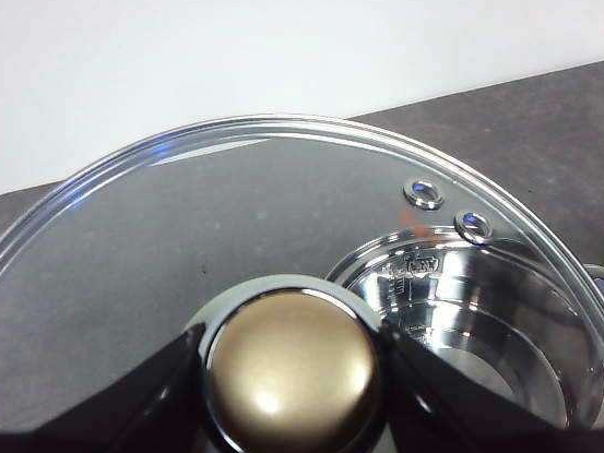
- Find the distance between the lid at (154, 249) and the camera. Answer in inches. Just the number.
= 22
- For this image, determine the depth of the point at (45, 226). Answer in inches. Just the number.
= 7
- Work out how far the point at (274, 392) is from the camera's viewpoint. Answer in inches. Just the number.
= 4
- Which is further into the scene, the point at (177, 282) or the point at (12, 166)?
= point at (12, 166)
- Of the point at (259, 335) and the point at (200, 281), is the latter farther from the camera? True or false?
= True.
